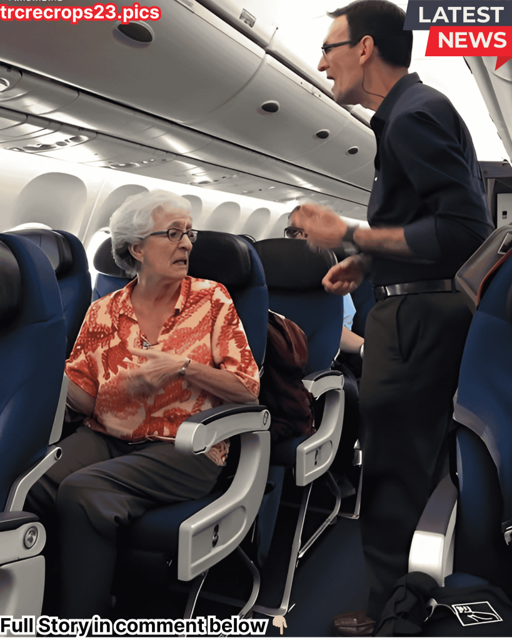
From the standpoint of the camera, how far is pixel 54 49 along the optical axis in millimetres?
2596

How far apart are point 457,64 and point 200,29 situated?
352cm

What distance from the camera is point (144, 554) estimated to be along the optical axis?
148cm

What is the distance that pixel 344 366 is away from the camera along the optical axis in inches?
126

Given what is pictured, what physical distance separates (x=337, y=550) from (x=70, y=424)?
4.75 ft

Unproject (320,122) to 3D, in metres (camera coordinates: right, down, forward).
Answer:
(0.55, -1.70, 4.91)

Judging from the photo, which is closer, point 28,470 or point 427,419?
point 28,470

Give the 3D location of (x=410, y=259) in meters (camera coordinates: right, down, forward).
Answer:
(0.41, -0.16, 1.52)

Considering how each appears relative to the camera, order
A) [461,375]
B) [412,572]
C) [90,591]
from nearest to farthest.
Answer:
1. [412,572]
2. [461,375]
3. [90,591]

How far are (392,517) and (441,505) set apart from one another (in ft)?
1.99

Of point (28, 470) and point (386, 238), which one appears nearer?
point (28, 470)

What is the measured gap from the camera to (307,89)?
4.27 m

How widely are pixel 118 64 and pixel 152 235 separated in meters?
1.38

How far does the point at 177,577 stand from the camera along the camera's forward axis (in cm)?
147

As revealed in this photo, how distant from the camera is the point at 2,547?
1102 millimetres

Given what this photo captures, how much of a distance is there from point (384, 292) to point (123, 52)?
76.4 inches

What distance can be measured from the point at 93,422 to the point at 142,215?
2.40 ft

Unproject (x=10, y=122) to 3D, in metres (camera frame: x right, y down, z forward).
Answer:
(-1.51, -1.21, 3.51)

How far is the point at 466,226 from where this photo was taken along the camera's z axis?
4.82 ft

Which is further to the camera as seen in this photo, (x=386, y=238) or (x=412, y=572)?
(x=386, y=238)

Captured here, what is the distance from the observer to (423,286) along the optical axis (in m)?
1.58

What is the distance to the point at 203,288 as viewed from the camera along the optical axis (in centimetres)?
196

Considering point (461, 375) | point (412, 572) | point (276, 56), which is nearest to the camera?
point (412, 572)
